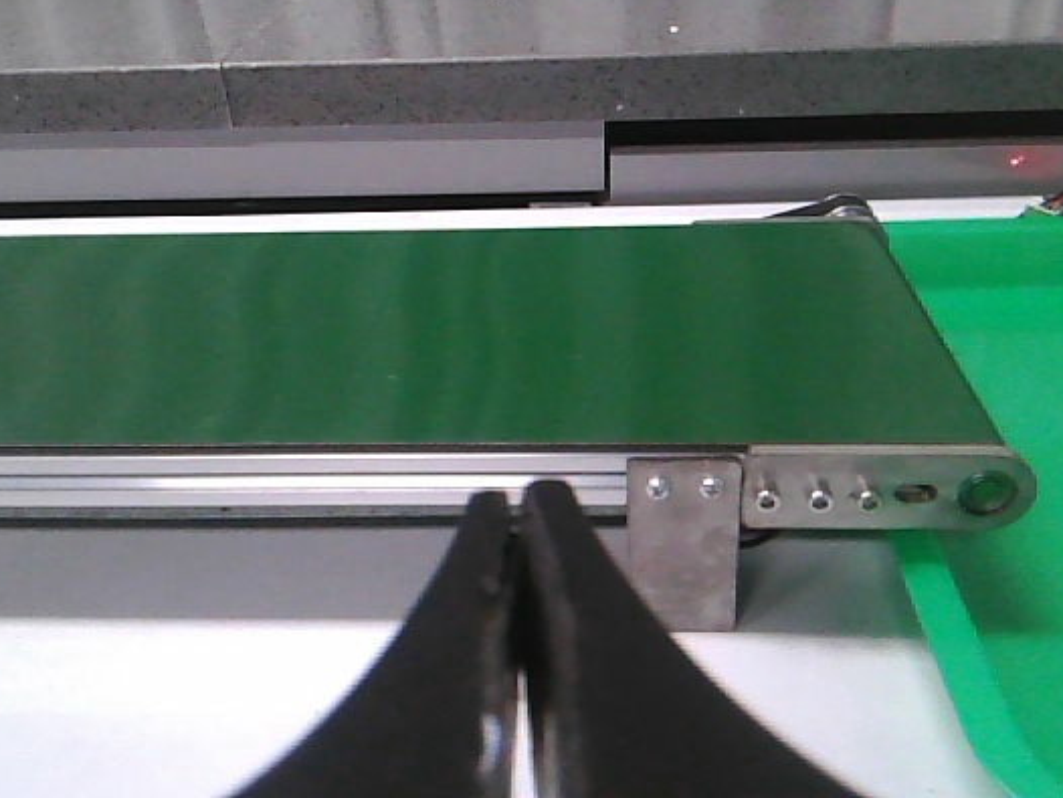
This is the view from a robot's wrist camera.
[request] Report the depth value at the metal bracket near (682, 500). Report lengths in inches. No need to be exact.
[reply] Approximately 12 in.
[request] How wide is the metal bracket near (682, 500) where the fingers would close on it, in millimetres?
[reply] Approximately 33 mm.
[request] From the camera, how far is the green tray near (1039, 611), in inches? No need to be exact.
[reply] Approximately 13 in.
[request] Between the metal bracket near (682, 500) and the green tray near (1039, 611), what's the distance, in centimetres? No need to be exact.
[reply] Approximately 12 cm.
